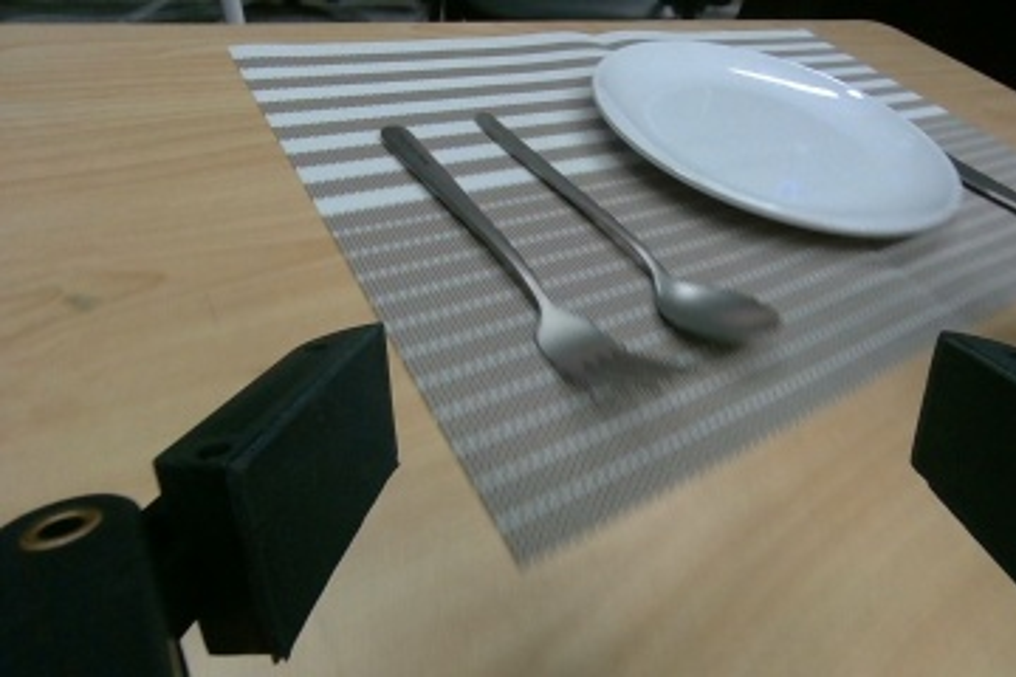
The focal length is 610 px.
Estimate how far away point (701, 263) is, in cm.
25.3
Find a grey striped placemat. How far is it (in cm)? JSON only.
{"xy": [565, 452], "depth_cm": 17.5}
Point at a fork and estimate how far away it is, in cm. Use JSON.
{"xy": [582, 354], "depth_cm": 20.2}
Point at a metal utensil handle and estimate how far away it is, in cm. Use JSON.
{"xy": [402, 142], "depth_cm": 26.7}
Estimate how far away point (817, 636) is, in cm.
15.1
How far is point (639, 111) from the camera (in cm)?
32.3
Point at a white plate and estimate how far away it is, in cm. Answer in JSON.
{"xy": [738, 119], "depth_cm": 35.0}
